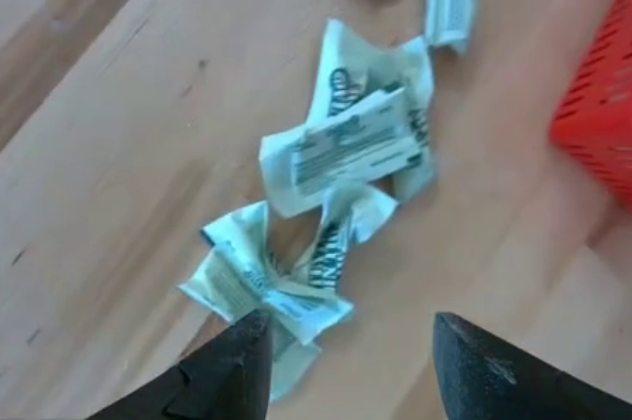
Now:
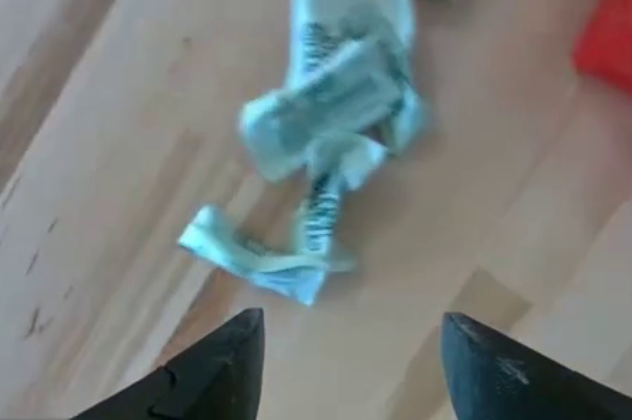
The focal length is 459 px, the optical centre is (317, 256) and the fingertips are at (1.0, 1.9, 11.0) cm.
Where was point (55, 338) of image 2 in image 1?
[7, 395]
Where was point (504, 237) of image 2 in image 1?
[480, 289]
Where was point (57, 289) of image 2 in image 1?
[19, 332]
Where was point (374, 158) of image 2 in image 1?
[384, 210]
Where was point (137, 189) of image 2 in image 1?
[130, 219]
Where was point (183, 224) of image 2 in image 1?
[180, 263]
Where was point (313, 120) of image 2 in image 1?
[332, 163]
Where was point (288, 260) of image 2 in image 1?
[301, 287]
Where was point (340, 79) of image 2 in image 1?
[366, 125]
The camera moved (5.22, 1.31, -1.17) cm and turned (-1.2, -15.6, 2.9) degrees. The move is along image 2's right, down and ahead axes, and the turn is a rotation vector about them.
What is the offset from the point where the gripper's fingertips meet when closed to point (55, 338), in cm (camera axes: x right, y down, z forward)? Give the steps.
In image 1: (7, 395)
Lens distortion: small
Corrected for the turn = (7, 395) rotated by (1.2, 15.6, -2.9) degrees = (171, 379)
Disparity in x = 171 − 55 = 116 px
Pixels from centre = 171 − 317 = -146 px
Depth = (focal length × move right − pixels from centre × move ahead) / disparity = (459 × 5.22 − (-146) × (-1.17)) / 116 = (2395.98 − 170.82) / 116 = 2225.16 / 116 = 19.2 cm
Right of the camera ≈ -11.1 cm
Down from the camera ≈ 3.5 cm
Offset = (right, down, depth) − fingertips = (-11.1, 3.5, 19.2) − (1.0, 1.9, 11.0) = (-12.1, 1.6, 8.2) cm
Between the fingers? no
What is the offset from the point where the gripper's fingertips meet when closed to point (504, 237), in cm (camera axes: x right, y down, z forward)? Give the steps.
In image 1: (480, 289)
Lens distortion: small
Corrected for the turn = (480, 289) rotated by (1.2, 15.6, -2.9) degrees = (641, 271)
Disparity in x = 641 − 504 = 137 px
Pixels from centre = 641 − 317 = 324 px
Depth = (focal length × move right − pixels from centre × move ahead) / disparity = (459 × 5.22 − 324 × (-1.17)) / 137 = (2395.98 − (-379.08)) / 137 = 2775.06 / 137 = 20.3 cm
Right of the camera = (x − centre x) × depth / focal length = (504 − 317) × 20.3 / 459 = 8.3 cm
Down from the camera = (y − centre y) × depth / focal length = (237 − 256) × 20.3 / 459 = -0.8 cm
Offset = (right, down, depth) − fingertips = (8.3, -0.8, 20.3) − (1.0, 1.9, 11.0) = (7.3, -2.7, 9.3) cm
Between the fingers? no
